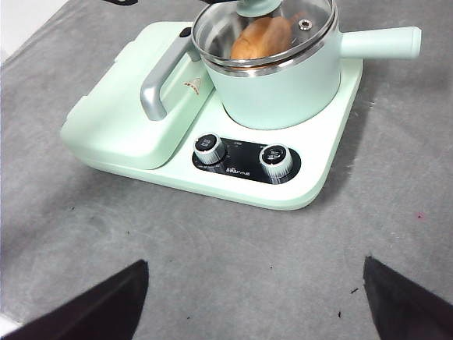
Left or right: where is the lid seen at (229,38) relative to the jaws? Left
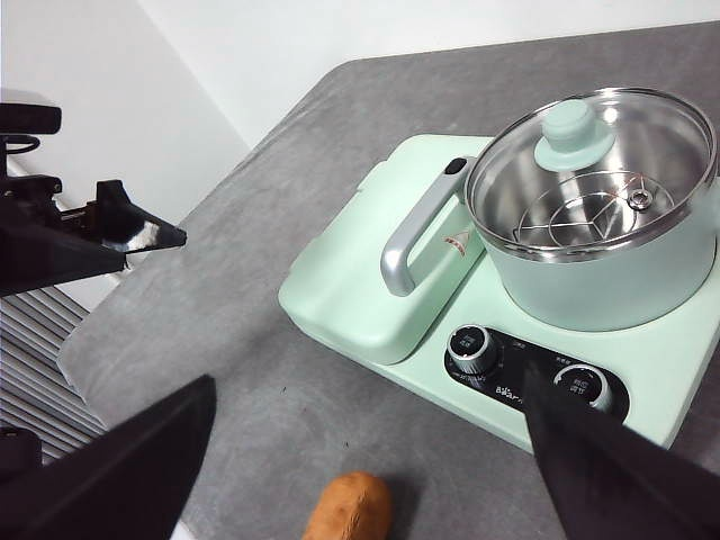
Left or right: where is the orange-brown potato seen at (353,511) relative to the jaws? Left
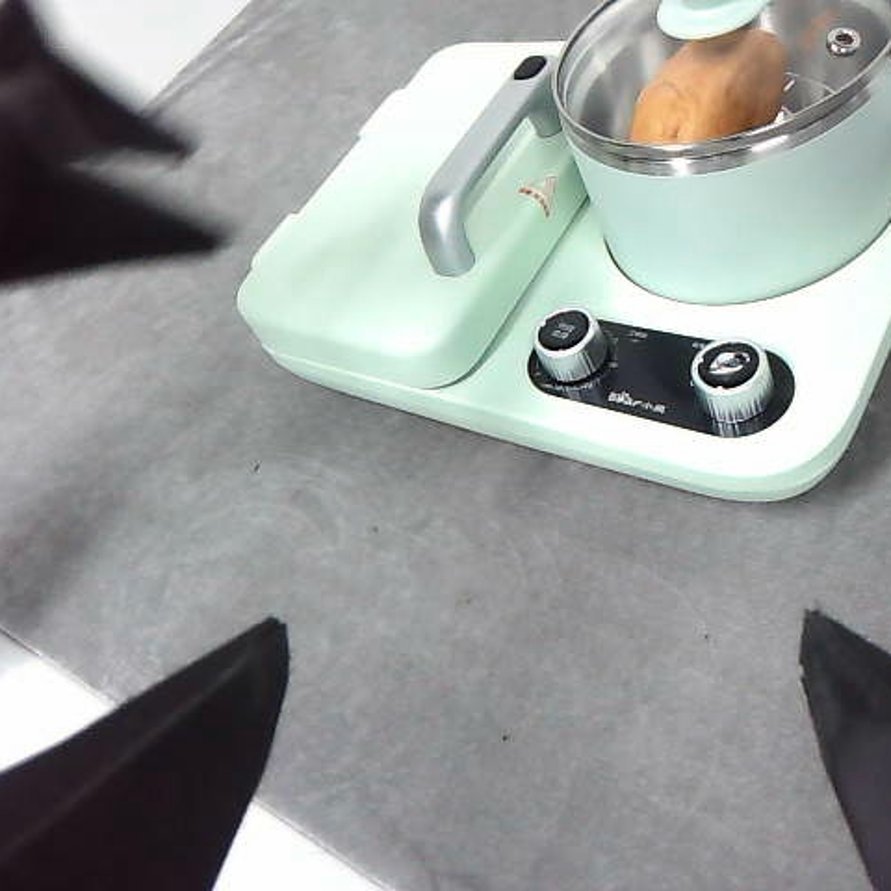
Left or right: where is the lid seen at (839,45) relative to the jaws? Right
